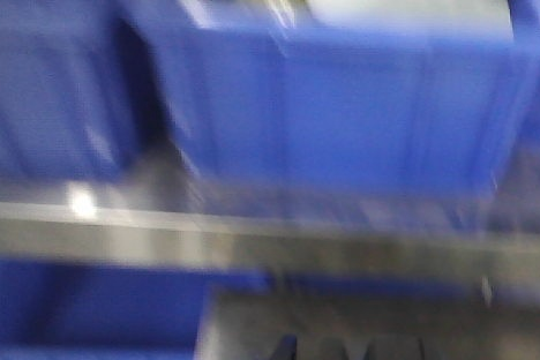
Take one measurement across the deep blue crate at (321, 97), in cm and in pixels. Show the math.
Real size ≈ 31.9 cm
Edges: (164, 97), (531, 97)
Size in pixels = 531 - 164 = 367 px
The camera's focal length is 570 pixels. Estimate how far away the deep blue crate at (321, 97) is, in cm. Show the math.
Depth = focal length * real size / size in pixels = 570 * 31.9 / 367 = 49.5 cm
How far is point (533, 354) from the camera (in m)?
0.56
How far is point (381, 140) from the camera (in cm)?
52.5
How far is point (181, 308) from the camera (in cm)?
106.9
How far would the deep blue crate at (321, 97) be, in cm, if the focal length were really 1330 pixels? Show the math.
Depth = focal length * real size / size in pixels = 1330 * 31.9 / 367 = 115.6 cm
